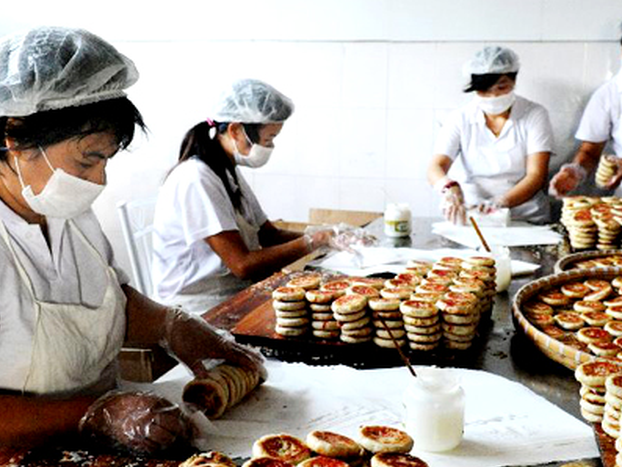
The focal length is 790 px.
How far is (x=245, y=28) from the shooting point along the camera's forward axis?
5848 millimetres

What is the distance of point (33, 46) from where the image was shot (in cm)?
206

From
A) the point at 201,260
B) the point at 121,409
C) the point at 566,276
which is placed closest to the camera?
the point at 121,409

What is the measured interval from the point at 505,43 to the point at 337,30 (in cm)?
118

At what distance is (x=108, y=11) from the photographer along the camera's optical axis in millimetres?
6135

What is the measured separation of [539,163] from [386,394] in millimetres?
3184

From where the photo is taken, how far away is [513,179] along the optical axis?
5.14 metres

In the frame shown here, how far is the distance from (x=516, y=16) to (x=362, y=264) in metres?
2.64

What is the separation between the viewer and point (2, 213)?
2.09m

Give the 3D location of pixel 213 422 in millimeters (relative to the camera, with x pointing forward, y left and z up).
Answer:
(1997, 244, -475)

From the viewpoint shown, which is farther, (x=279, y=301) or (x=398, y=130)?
(x=398, y=130)

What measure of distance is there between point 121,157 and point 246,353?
170 inches

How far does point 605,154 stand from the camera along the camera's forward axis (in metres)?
5.34

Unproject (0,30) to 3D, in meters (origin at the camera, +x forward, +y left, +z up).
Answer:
(6.41, 2.45, 1.60)

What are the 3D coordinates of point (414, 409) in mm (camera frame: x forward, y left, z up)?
(1814, -239, -408)

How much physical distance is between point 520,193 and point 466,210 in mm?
639

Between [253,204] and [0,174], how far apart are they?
2257mm

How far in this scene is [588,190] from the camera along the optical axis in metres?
5.35

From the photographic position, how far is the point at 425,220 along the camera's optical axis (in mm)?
4587

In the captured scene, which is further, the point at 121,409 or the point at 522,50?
the point at 522,50

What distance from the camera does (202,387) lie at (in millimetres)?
2008

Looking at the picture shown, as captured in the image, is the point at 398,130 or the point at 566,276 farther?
the point at 398,130

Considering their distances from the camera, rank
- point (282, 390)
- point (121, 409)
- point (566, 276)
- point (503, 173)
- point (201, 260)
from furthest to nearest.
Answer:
point (503, 173) → point (201, 260) → point (566, 276) → point (282, 390) → point (121, 409)
